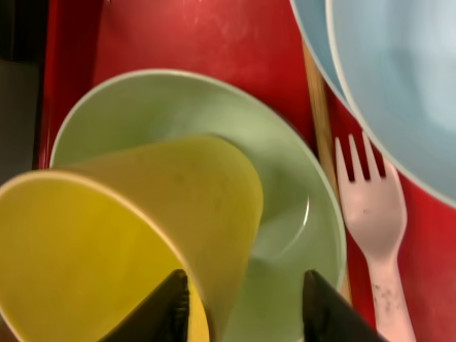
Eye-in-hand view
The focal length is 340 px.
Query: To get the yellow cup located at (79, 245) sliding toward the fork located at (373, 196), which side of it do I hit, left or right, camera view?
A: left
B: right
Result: A
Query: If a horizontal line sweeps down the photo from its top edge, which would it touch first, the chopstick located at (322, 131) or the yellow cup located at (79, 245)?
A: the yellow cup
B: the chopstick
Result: B
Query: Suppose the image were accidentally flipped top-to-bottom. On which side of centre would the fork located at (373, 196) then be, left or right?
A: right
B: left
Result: A
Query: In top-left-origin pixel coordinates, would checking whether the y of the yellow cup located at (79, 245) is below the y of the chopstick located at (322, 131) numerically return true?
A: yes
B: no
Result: B
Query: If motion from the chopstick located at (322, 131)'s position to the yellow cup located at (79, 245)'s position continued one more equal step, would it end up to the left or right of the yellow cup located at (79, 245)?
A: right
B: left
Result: B
